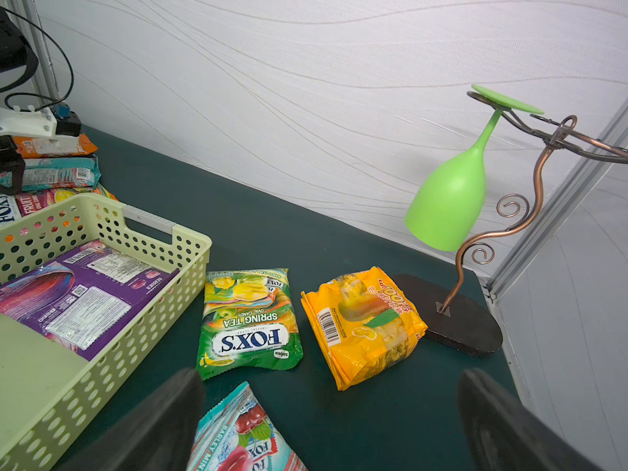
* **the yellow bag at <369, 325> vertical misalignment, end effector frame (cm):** 20 down
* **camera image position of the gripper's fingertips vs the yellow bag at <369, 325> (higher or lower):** lower
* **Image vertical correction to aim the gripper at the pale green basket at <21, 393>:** down
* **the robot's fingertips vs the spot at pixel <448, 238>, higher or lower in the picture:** lower
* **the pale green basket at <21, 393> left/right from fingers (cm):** 30 to the left
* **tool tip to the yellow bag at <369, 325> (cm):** 31
